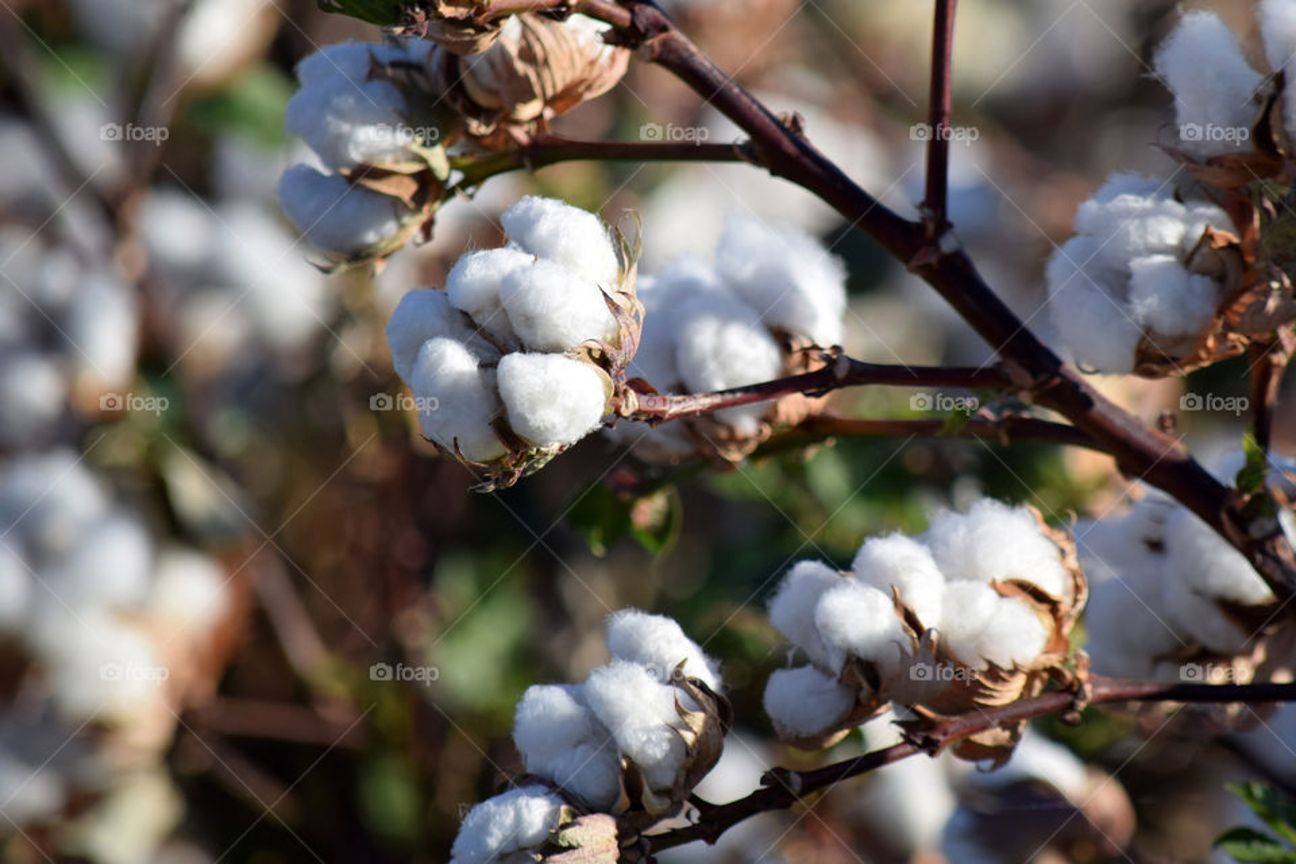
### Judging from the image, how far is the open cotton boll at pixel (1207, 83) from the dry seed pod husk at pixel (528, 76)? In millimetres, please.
161

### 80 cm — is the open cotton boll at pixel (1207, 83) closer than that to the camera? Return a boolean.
True

